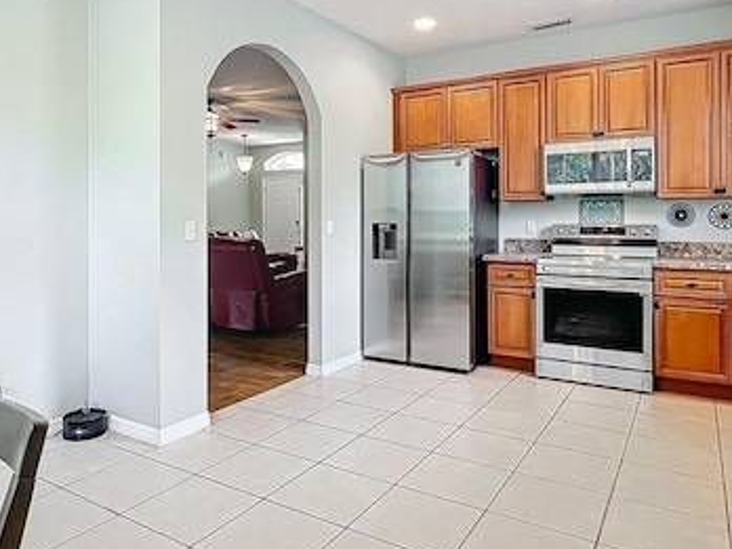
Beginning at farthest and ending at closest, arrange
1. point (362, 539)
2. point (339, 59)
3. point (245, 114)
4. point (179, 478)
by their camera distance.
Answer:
point (245, 114) → point (339, 59) → point (179, 478) → point (362, 539)

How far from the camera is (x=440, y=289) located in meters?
4.58

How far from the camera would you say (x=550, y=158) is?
4522 millimetres

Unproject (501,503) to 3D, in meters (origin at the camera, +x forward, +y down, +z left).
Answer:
(2.57, 0.94, -0.56)

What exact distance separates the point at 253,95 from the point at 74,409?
4.26m

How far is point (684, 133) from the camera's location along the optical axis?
4.14 meters

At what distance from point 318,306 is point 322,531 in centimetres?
223

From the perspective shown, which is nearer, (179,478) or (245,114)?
(179,478)

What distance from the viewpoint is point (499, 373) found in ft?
15.0

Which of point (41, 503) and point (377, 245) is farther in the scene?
point (377, 245)

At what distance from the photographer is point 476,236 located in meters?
4.56

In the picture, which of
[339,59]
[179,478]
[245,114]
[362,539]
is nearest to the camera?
[362,539]

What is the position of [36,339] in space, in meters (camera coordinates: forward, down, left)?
(3.07, 0.34, 1.76)

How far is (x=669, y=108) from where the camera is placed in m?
4.16

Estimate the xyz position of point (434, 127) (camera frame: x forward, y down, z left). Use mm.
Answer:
(5034, -1306, -586)

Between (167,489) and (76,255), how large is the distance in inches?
56.0

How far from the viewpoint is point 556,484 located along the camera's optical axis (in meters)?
2.75

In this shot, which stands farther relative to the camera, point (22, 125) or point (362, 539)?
point (22, 125)

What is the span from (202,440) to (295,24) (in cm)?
277

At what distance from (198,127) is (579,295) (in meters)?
2.87

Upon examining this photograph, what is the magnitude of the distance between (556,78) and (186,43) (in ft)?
9.37

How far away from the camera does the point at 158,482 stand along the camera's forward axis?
2694mm

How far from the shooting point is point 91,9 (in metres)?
3.13
